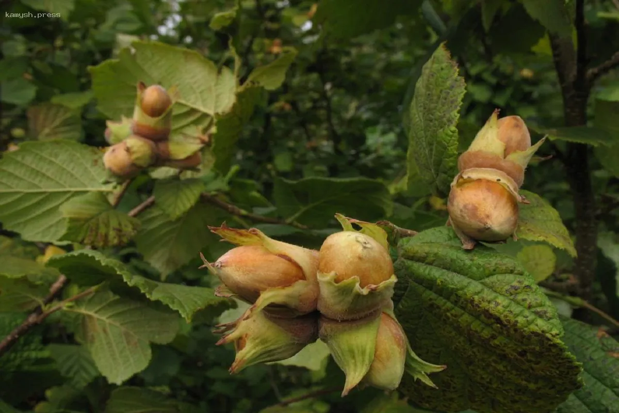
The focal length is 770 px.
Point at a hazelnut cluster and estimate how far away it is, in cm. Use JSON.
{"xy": [318, 303], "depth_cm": 18.0}
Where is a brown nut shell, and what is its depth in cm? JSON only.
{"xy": [483, 210], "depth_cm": 18.6}
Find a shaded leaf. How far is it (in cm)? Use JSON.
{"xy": [435, 122], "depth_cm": 20.9}
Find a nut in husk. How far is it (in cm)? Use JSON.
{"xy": [266, 273], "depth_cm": 17.7}
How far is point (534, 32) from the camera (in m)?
0.289
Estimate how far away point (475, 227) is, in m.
0.187
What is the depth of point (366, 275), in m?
0.174
